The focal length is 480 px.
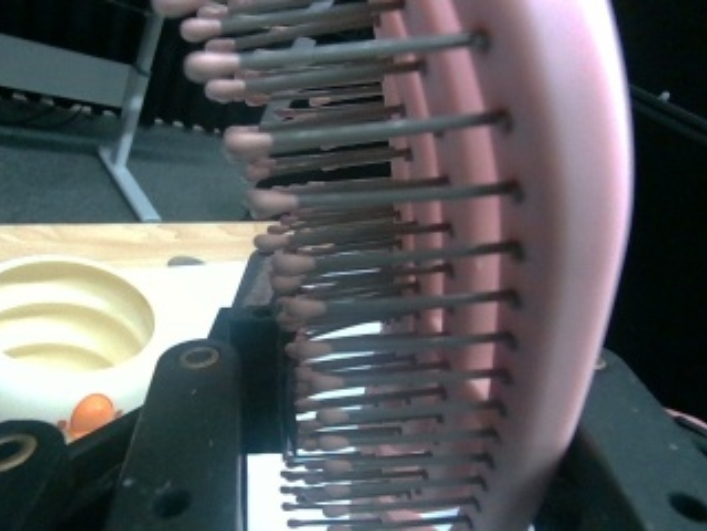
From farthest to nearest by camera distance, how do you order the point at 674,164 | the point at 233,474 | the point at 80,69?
the point at 80,69
the point at 674,164
the point at 233,474

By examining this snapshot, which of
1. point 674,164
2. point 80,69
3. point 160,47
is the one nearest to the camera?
point 674,164

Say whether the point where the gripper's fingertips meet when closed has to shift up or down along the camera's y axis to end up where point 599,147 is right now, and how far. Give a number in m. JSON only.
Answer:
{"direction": "up", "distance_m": 0.019}

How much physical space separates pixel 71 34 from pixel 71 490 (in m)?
1.843

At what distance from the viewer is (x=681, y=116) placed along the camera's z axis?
3.069 feet

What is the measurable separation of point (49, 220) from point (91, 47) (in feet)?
2.085

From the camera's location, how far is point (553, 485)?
0.069 meters

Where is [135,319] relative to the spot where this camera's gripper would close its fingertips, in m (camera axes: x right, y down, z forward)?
(-0.119, 0.022, 0.138)

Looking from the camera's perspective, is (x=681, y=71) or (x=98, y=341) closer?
(x=98, y=341)

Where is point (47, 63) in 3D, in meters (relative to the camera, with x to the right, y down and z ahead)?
(-0.946, -0.626, 1.408)

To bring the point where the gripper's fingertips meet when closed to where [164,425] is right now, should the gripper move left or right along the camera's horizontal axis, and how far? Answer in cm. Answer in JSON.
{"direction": "left", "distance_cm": 2.5}

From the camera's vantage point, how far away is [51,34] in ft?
4.730

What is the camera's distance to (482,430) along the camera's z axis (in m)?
0.067

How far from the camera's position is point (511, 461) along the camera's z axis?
0.220 ft

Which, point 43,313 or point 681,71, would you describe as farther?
point 681,71

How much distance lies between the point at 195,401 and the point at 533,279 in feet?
0.150

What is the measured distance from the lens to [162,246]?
49.2 cm

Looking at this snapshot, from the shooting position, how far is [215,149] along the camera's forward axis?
2283mm

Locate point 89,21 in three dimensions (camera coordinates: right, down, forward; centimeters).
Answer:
(-85.9, -79.5, 149.1)

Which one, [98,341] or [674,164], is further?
[674,164]

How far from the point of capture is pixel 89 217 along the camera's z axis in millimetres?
1420

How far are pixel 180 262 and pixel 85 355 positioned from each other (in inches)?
8.89

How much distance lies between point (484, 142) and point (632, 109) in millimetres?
1091

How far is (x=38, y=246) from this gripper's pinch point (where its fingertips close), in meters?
0.403

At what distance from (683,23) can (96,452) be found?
119.8cm

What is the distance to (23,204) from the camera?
132.3 cm

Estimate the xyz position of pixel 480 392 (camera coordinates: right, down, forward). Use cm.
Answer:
(1.7, 1.7, 6.6)
